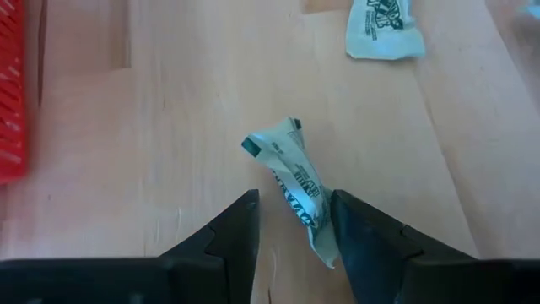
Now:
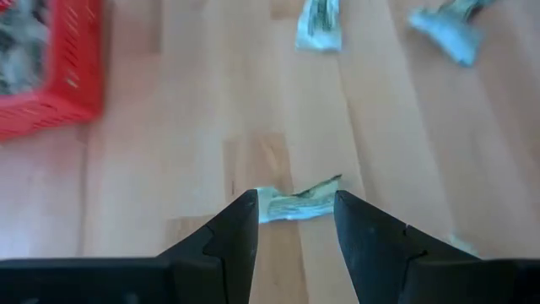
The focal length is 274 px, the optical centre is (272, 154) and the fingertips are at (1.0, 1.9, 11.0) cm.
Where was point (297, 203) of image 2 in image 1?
out of view
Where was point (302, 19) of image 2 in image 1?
[355, 11]
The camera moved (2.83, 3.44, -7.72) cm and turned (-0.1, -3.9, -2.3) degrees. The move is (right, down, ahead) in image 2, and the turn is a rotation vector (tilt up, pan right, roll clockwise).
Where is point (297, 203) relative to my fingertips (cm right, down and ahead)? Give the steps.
In image 1: out of view, so can't triangulate
Estimated depth ≈ 16.1 cm
Right of the camera = (x - centre x) × depth / focal length = (297 - 272) × 16.1 / 274 = 1.5 cm
Down from the camera = (y - centre y) × depth / focal length = (203 - 154) × 16.1 / 274 = 2.9 cm
Offset = (right, down, depth) - fingertips = (1.5, 2.9, 16.1) - (1.0, 1.9, 11.0) = (0.5, 1.0, 5.1) cm
Between the fingers? no
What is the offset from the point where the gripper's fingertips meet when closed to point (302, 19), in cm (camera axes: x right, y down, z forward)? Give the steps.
In image 1: (355, 11)
Lens distortion: small
Without the rotation = (355, 11) rotated by (0.1, 3.9, 2.3) degrees = (382, 11)
Parallax in x = 382 - 302 = 80 px
Pixels from centre = 382 - 272 = 110 px
Depth = (focal length × move right - pixels from centre × move ahead) / parallax = (274 × 2.83 - 110 × (-7.72)) / 80 = (775.42 - (-849.2)) / 80 = 1624.62 / 80 = 20.3 cm
Right of the camera = (x - centre x) × depth / focal length = (302 - 272) × 20.3 / 274 = 2.2 cm
Down from the camera = (y - centre y) × depth / focal length = (19 - 154) × 20.3 / 274 = -10.0 cm
Offset = (right, down, depth) - fingertips = (2.2, -10.0, 20.3) - (1.0, 1.9, 11.0) = (1.2, -11.9, 9.3) cm
Between the fingers? no
